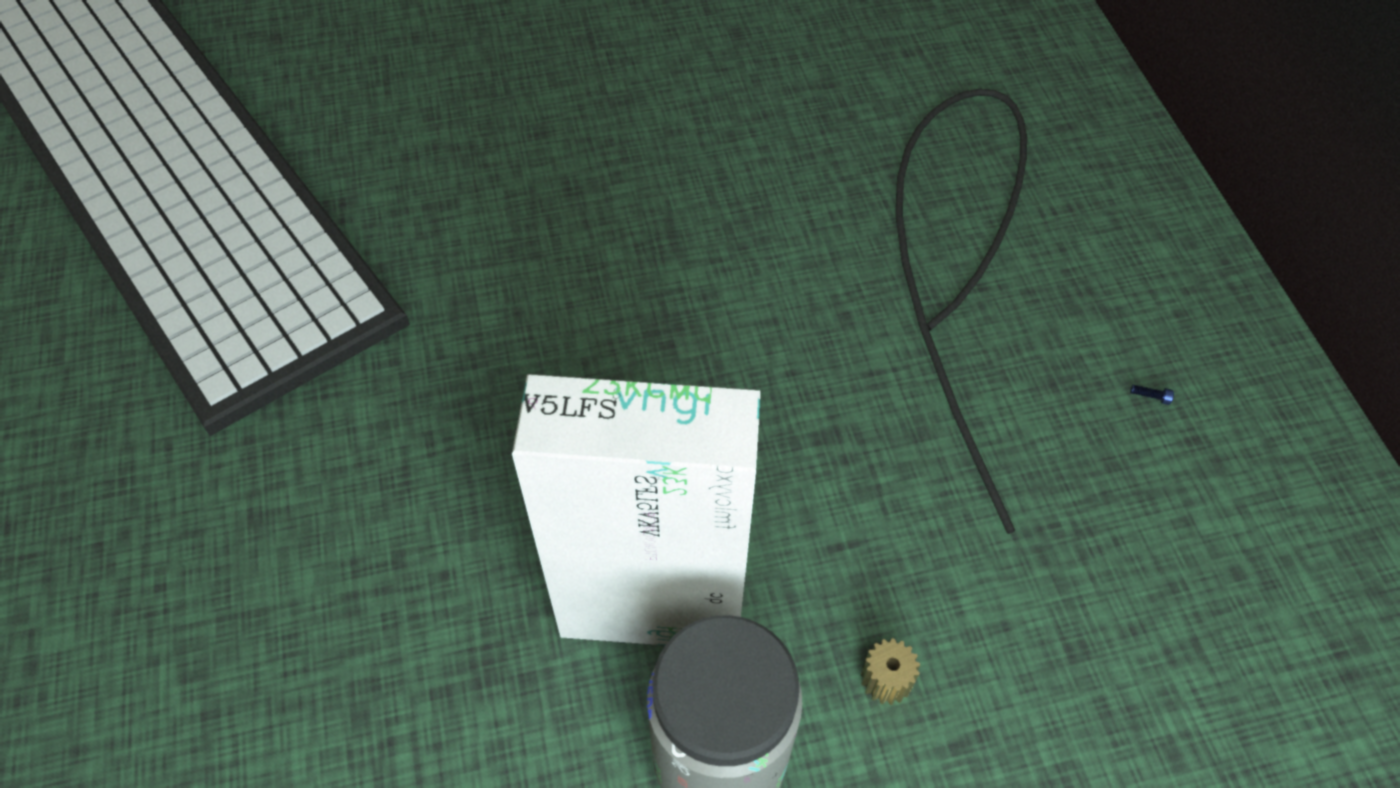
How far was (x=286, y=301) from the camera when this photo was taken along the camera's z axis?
68.6cm

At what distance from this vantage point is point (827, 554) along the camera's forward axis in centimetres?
61.9

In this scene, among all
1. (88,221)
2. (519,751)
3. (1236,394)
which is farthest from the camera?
(88,221)

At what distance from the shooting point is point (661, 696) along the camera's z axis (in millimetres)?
462

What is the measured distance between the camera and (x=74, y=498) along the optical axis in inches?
24.93

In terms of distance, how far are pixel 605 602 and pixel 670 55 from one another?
446mm

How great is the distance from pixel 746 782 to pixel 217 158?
21.02 inches

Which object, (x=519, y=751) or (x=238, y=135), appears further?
(x=238, y=135)

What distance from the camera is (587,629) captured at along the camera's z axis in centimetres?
57.9

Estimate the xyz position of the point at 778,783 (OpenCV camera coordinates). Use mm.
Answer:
(36, 179, 525)

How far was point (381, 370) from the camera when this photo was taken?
680 mm

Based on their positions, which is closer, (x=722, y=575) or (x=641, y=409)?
(x=641, y=409)

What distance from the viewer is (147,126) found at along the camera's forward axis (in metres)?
0.76

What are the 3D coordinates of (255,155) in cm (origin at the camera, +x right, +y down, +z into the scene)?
(-29.1, -15.6, 75.0)

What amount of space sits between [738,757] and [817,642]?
149 mm

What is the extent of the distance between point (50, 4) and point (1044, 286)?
0.73 m

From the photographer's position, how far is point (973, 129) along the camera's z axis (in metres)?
0.79
